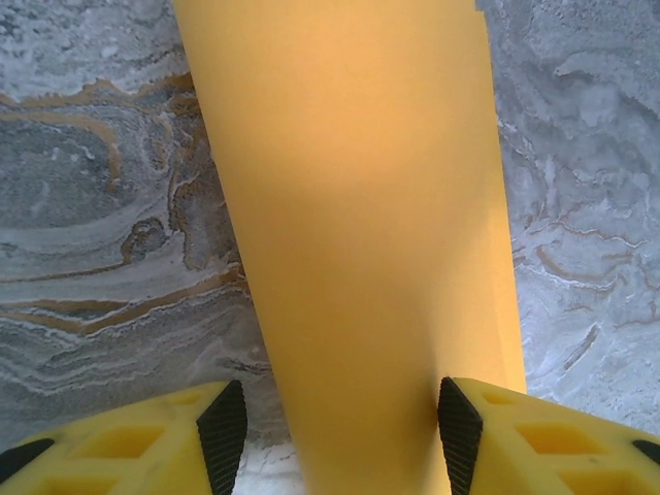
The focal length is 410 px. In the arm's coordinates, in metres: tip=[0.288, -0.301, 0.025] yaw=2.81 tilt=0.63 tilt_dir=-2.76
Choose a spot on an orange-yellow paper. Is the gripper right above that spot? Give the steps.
Orange-yellow paper: pixel (349, 108)
Spot straight below the gripper: (340, 400)
Gap right in the picture ≈ -0.009 m (as if seen from straight overhead; perspective puts the point's pixel right of the landing spot)
Gap up in the picture ≈ 0.059 m
Picture right, in the arm's axes = (cos(yaw), sin(yaw)) = (cos(2.81), sin(2.81)) = (-0.946, 0.326)
Picture up, in the arm's axes = (-sin(yaw), cos(yaw)) = (-0.326, -0.946)
Move = gap right · picture right + gap up · picture up = -0.009 · (-0.946, 0.326) + 0.059 · (-0.326, -0.946) = (-0.011, -0.059) m
Target = tip + move = (0.288, -0.301) + (-0.011, -0.059) = (0.277, -0.360) m
Distance to move = √((-0.011)² + (-0.059)²) = 0.060 m
Lined up (within 0.02 m)? 0.060 ≥ 0.02, so no
